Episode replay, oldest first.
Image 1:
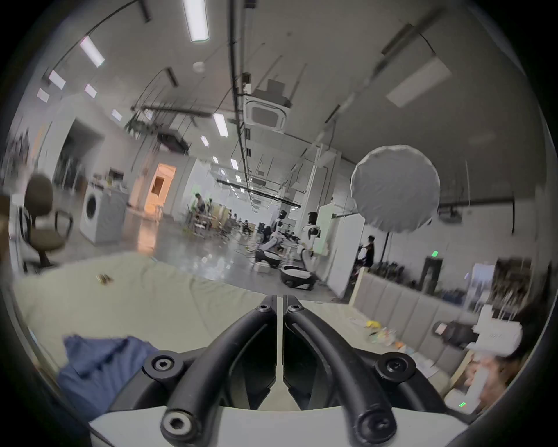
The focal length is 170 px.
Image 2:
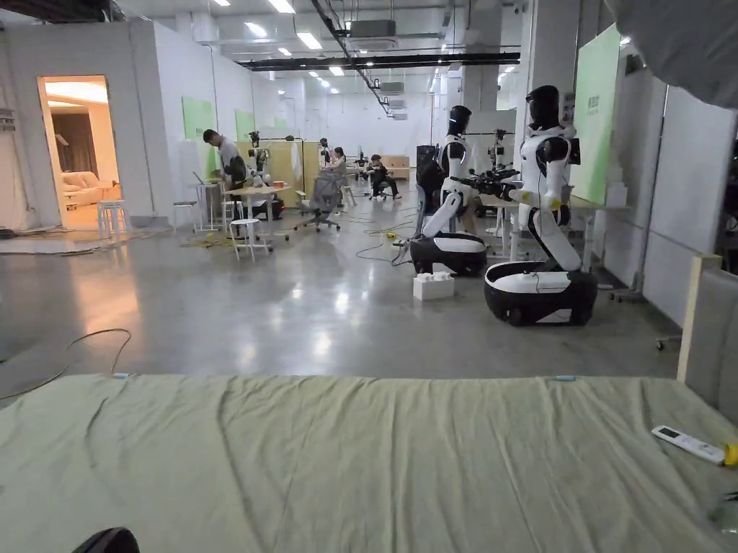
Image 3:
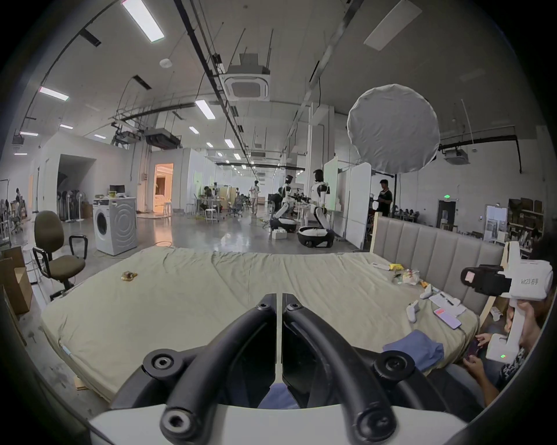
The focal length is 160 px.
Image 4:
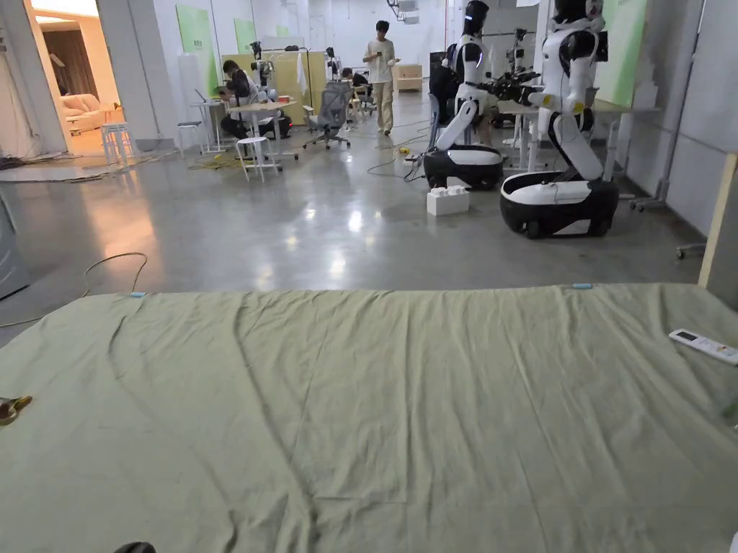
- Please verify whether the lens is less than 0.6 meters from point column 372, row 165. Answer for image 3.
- no
